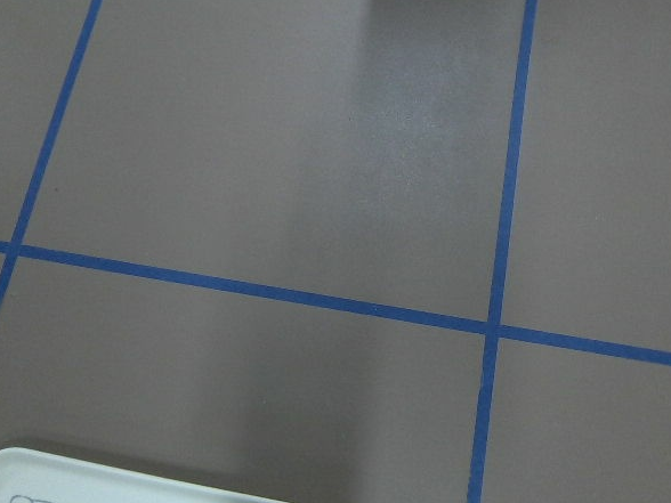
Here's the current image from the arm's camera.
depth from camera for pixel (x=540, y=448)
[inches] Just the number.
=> 15.6
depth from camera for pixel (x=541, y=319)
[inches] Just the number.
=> 16.4
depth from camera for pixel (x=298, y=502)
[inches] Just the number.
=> 15.6
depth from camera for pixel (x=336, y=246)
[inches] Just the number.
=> 17.3
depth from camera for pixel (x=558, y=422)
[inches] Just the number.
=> 15.7
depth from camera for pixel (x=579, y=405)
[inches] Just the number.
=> 15.8
